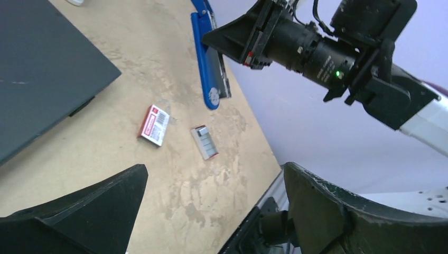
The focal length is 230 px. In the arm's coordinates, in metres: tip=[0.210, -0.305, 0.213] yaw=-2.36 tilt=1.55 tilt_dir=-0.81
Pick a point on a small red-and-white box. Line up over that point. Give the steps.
Small red-and-white box: pixel (154, 124)
Going straight down, the gripper lands at: (84, 230)
Offset right in the picture: about 0.038 m
Offset up in the picture: about 0.171 m
Picture right, in the arm's axes = (cos(yaw), sin(yaw)) = (cos(-2.36), sin(-2.36)) = (-0.710, -0.704)
Picture up, in the arm's axes = (-sin(yaw), cos(yaw)) = (0.704, -0.710)
Move = offset right * picture right + offset up * picture up = 0.038 * (-0.710, -0.704) + 0.171 * (0.704, -0.710) = (0.093, -0.148) m
New position = tip + move = (0.210, -0.305) + (0.093, -0.148) = (0.303, -0.453) m
Length of the move = sqrt(0.093^2 + (-0.148)^2) = 0.175 m
Lined up before moving (within 0.02 m)? 0.175 >= 0.02, so no
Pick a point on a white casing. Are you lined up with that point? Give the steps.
White casing: pixel (425, 127)
Going straight down, the gripper lands at: (84, 230)
Offset right in the picture: about 0.217 m
Offset up in the picture: about 0.098 m
Picture right, in the arm's axes = (cos(yaw), sin(yaw)) = (cos(-2.36), sin(-2.36)) = (-0.710, -0.704)
Picture up, in the arm's axes = (-sin(yaw), cos(yaw)) = (0.704, -0.710)
Move = offset right * picture right + offset up * picture up = 0.217 * (-0.710, -0.704) + 0.098 * (0.704, -0.710) = (-0.085, -0.222) m
New position = tip + move = (0.210, -0.305) + (-0.085, -0.222) = (0.125, -0.527) m
Length of the move = sqrt((-0.085)^2 + (-0.222)^2) = 0.238 m
Lined up (within 0.02 m)? 0.238 >= 0.02, so no
